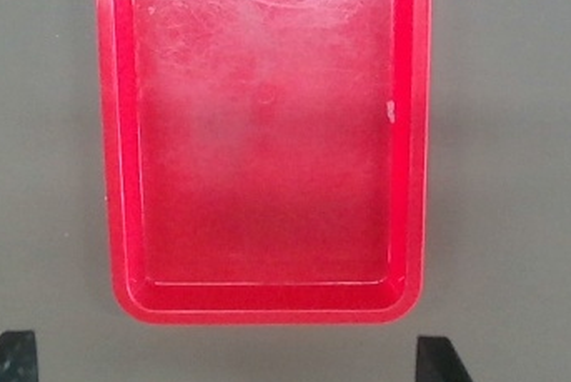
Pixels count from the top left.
What move in the gripper's own frame would carry the fingertips to the plain red tray seen at (265, 49)?
A. right by 6 millimetres; down by 70 millimetres; forward by 395 millimetres B. right by 6 millimetres; up by 70 millimetres; forward by 395 millimetres
B

